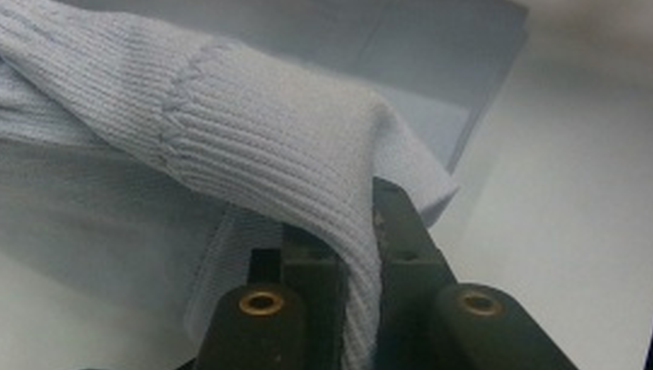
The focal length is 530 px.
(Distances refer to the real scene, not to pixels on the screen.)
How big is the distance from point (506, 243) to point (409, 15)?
10.7 cm

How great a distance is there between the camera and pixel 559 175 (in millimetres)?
217

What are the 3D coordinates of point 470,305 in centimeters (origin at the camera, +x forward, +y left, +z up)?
(7.5, -2.0, -1.7)

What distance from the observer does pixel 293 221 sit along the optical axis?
8.9 cm

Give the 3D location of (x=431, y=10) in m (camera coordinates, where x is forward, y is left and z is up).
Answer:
(0.241, -0.046, 0.078)

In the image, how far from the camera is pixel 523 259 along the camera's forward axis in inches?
7.85

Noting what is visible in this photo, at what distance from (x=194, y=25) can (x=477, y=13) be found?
12.8cm

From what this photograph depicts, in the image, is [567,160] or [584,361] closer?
[584,361]

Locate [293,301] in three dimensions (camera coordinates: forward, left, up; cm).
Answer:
(7.4, 0.5, -1.6)

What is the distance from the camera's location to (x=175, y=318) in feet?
0.581

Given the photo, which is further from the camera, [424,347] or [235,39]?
[235,39]

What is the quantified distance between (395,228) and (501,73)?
16.7 cm

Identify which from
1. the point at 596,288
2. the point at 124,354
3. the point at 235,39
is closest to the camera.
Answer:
the point at 124,354

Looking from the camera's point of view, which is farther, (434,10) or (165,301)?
(434,10)

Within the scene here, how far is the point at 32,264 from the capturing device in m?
0.181

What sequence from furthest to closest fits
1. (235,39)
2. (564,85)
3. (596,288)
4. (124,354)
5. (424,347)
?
(564,85), (235,39), (596,288), (124,354), (424,347)

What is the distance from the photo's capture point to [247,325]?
6.8cm

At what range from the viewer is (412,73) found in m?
0.225

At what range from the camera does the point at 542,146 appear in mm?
223

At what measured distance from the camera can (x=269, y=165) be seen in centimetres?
8.8

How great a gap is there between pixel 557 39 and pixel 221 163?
0.212 meters

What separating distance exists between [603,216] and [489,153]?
4.9cm

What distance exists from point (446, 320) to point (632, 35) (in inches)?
9.45
